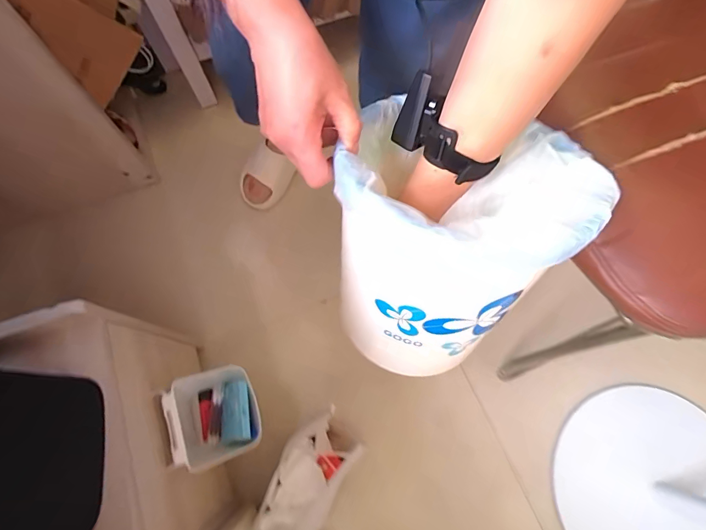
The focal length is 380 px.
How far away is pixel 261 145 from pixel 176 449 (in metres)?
0.62

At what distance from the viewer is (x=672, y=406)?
83.4 centimetres

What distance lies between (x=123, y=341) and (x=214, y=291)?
49.3cm

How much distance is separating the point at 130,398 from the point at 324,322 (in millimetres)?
691

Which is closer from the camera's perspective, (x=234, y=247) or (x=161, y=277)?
(x=161, y=277)

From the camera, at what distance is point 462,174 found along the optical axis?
32.5cm

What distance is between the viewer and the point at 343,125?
1.012ft

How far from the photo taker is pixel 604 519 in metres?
0.77

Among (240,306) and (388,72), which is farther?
(240,306)

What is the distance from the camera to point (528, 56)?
0.801 ft

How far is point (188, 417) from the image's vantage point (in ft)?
2.01

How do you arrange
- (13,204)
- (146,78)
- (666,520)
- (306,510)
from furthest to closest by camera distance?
(146,78)
(13,204)
(666,520)
(306,510)

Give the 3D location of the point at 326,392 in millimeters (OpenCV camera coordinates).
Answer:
(-75, 361, 1084)

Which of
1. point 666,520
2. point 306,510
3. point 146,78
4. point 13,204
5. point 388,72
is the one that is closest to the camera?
point 388,72

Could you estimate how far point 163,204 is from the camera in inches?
34.95

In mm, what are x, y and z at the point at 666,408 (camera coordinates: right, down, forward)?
(681, 312, 832)

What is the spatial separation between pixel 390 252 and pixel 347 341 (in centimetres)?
83.5

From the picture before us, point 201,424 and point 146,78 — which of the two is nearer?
point 201,424

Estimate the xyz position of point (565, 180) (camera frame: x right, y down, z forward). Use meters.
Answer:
(0.177, -0.070, 0.320)

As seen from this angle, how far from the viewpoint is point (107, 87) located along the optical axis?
0.66 m

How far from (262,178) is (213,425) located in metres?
0.52

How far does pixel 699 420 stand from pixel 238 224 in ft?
3.76

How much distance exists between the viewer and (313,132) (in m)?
0.29
